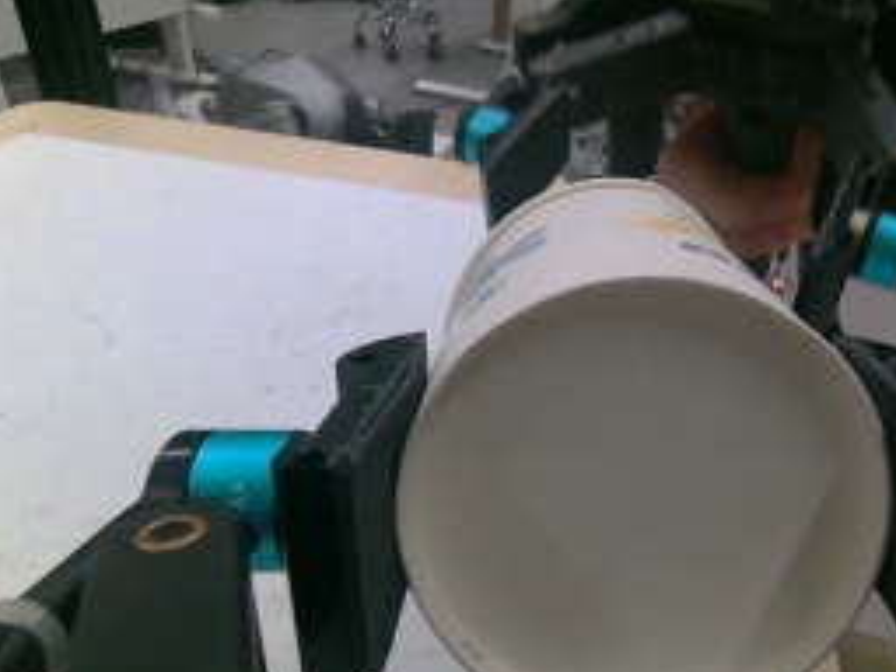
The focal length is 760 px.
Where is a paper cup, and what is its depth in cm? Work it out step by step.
Location: (645, 502)
Endpoints: (456, 652), (786, 313)
Apparent span = sqrt((786 - 456)^2 + (652 - 313)^2) = 473 px
True span ≈ 5.2 cm
Depth = focal length * true span / apparent span = 760 * 5.2 / 473 = 8.4 cm
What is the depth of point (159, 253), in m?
0.41
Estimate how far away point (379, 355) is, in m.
0.10
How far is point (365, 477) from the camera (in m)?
0.08
